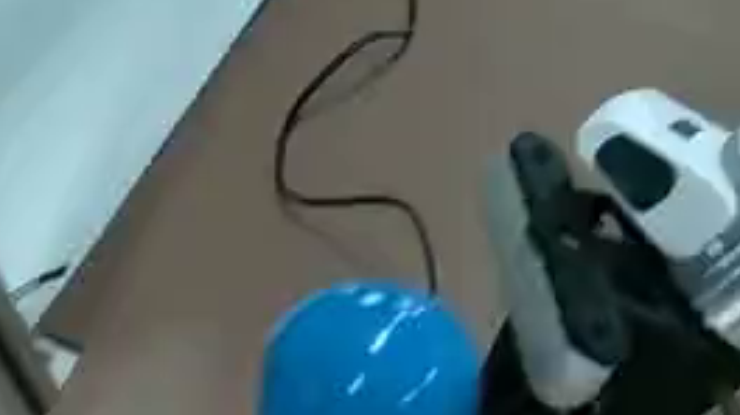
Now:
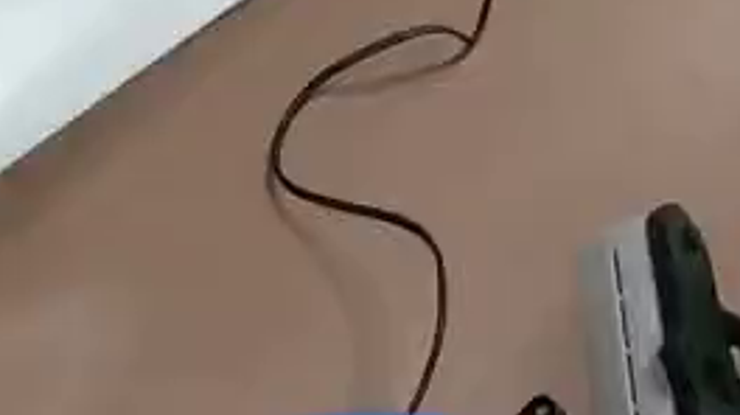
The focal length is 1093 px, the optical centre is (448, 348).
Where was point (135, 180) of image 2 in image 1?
[182, 232]
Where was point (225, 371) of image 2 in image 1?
hidden
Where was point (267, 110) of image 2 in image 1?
[263, 145]
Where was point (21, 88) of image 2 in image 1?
[78, 193]
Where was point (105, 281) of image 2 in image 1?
[183, 313]
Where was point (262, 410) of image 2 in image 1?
hidden
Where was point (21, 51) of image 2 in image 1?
[69, 166]
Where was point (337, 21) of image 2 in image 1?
[296, 56]
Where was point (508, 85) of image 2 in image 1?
[446, 58]
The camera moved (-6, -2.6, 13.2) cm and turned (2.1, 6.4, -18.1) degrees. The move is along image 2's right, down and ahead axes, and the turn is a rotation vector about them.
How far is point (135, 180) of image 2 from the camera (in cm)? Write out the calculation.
Match in image 1: (182, 232)
Lens distortion: small
Without the rotation = (182, 232) rotated by (-2.1, -6.4, 18.1) degrees = (97, 170)
Parallax in x = 97 - 135 = -38 px
Pixels from centre = 97 - 448 = -351 px
Depth = (focal length * move right - pixels from centre * move ahead) / parallax = (1093 * (-6) - (-351) * 13.2) / (-38) = (-6558 - (-4633.2)) / (-38) = -1924.8 / (-38) = 50.7 cm
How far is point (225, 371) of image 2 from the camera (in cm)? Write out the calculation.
Match in image 1: hidden, so can't triangulate
Estimated depth ~ 48.1 cm
